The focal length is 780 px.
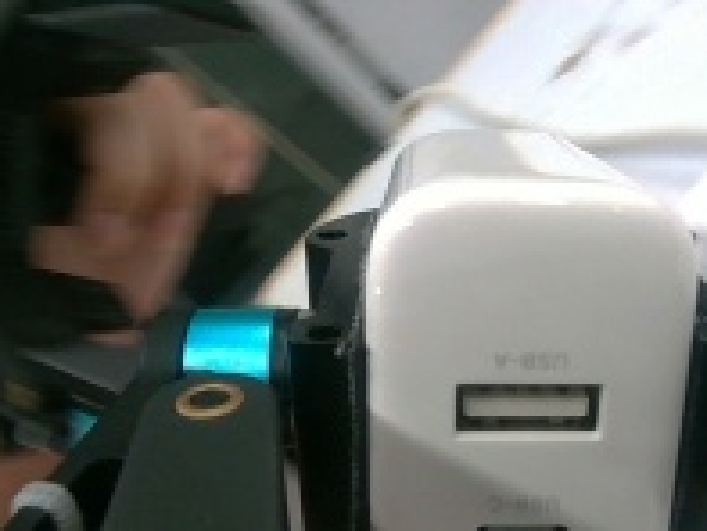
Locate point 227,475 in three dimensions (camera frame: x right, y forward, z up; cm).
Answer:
(-1.0, 6.5, -1.7)

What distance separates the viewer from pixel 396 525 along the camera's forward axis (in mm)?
84

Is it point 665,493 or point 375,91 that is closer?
point 665,493

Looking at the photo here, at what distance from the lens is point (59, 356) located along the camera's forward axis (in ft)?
0.530

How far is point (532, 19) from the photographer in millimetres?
505

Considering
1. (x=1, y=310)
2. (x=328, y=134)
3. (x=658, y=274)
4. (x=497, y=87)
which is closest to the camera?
(x=658, y=274)

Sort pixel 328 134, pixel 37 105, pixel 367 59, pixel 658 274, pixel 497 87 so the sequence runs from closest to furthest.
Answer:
pixel 658 274, pixel 37 105, pixel 497 87, pixel 367 59, pixel 328 134

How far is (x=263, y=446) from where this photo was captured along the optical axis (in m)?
0.068

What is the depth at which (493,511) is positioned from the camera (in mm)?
82

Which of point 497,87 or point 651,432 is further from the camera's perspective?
point 497,87

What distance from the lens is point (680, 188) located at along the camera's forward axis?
0.275 m

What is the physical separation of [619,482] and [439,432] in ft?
0.065

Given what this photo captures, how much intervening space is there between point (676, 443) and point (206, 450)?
0.158ft

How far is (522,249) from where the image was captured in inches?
2.93

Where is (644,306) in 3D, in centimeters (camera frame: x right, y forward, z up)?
(2.9, 7.5, -0.4)

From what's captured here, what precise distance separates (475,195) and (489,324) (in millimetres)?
13

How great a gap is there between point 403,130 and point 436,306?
49.8 centimetres

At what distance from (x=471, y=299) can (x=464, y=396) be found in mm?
10

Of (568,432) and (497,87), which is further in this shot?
(497,87)

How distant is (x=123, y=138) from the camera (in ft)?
0.717

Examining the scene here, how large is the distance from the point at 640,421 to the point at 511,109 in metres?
0.381

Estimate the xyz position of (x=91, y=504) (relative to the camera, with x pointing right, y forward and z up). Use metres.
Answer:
(-0.025, 0.077, -0.023)

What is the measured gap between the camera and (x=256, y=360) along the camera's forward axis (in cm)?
9.0
